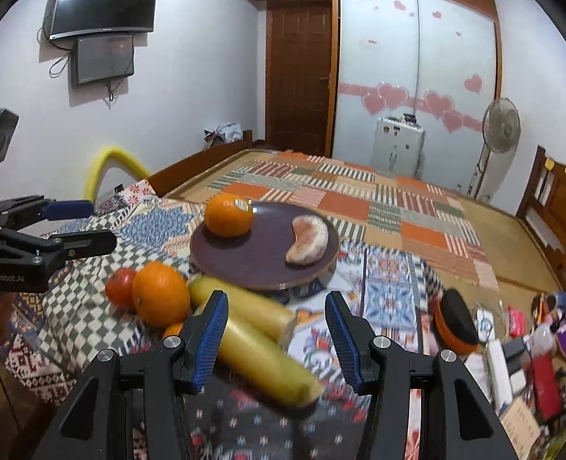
[request] Do you think pixel (254, 54) or pixel (218, 49) is closer to the camera?
[reply] That would be pixel (218, 49).
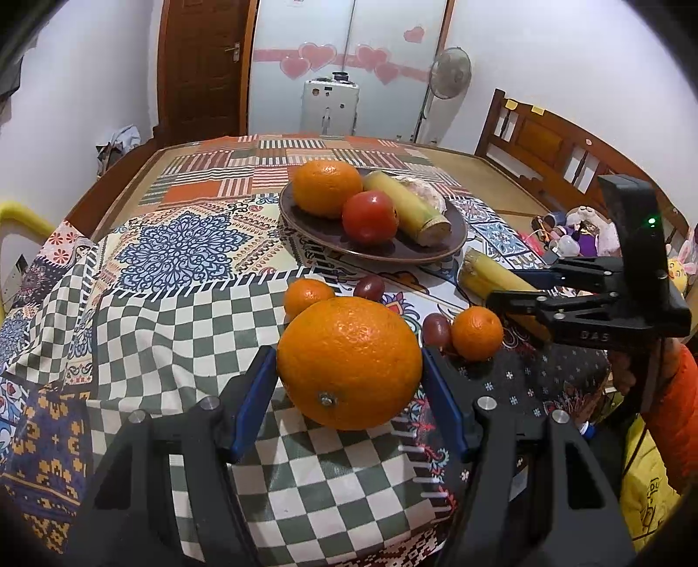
[request] Do you think pixel (413, 445) or pixel (233, 129) is closer to the camera?
[reply] That would be pixel (413, 445).
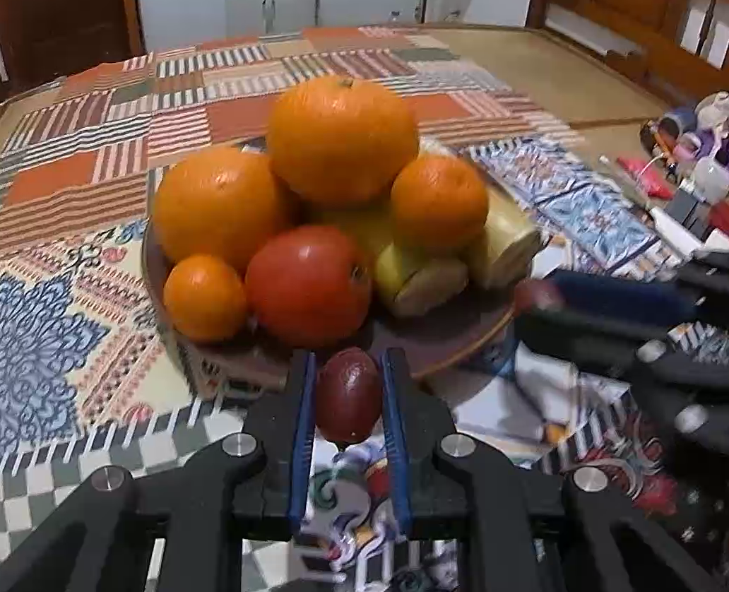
[request] Do you think pixel (520, 294) or pixel (646, 230) is closer to the camera?
[reply] That would be pixel (520, 294).
